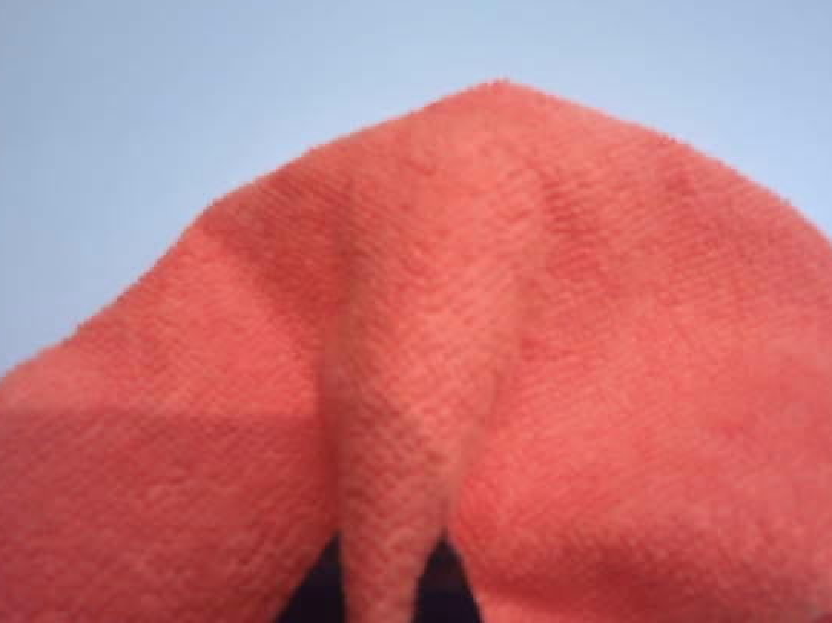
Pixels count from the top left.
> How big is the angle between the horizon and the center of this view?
63°
